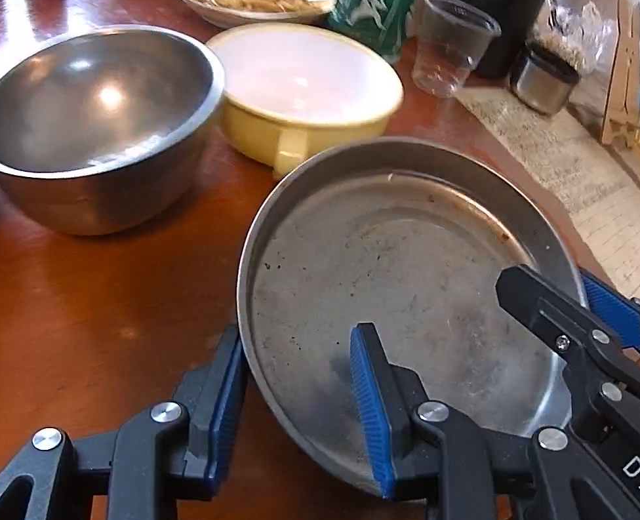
Prompt: If you measured straight from pixel (522, 252) to the brown table located at (45, 336) with a ruler, what would you get?
A. 9.9cm
B. 21.0cm
Response: B

Prompt: If you measured straight from the large steel bowl located at (91, 120) to the round metal pan located at (393, 298) with a ruler, what would you get?
A. 16.6cm
B. 5.4cm
C. 9.5cm
Response: A

Prompt: If you measured straight from pixel (588, 210) to the yellow handled bowl located at (301, 88) with a ruler, what would you get?
A. 11.3cm
B. 23.9cm
C. 5.4cm
D. 50.6cm
Response: B

Prompt: If you measured straight from pixel (627, 245) to pixel (597, 397) with a ruler, what would you get?
A. 50.9cm
B. 25.3cm
Response: B

